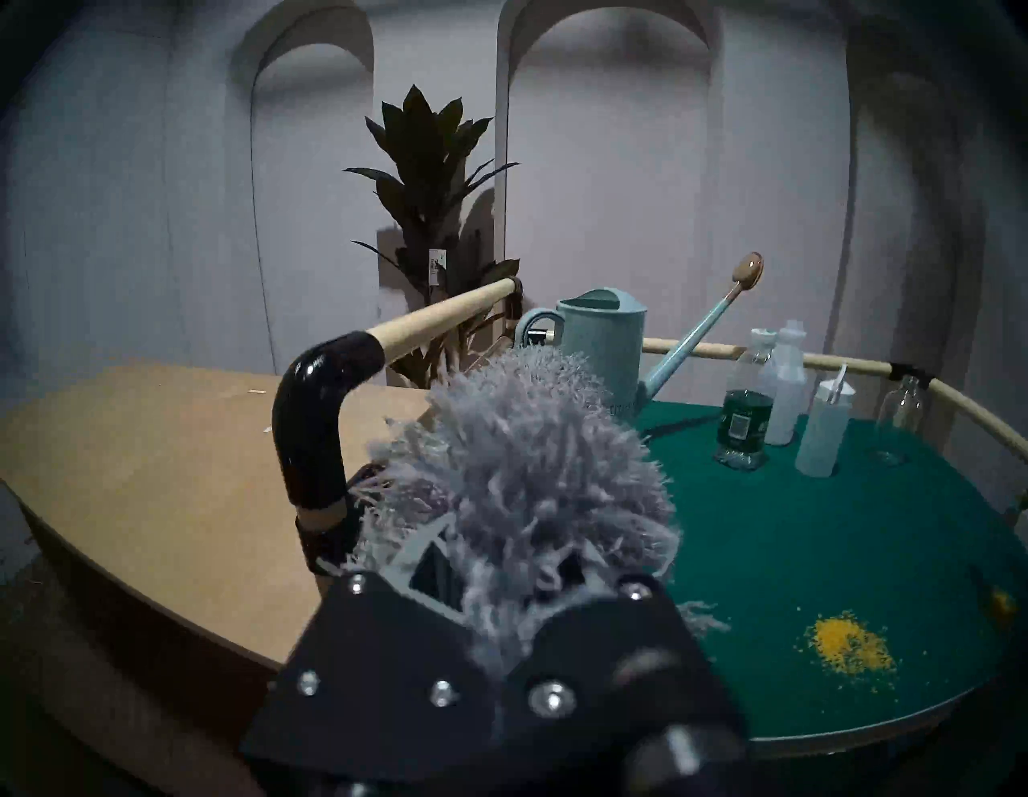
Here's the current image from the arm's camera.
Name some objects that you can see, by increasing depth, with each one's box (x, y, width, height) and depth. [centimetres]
- wooden rail: [367, 278, 150, 86], 27.6 cm
- light blue watering can: [514, 252, 249, 168], 43.7 cm
- clear glass bottle: [714, 329, 63, 141], 46.9 cm
- white spray bottle: [765, 320, 43, 126], 52.8 cm
- green potted plant: [345, 86, 174, 302], 113.8 cm

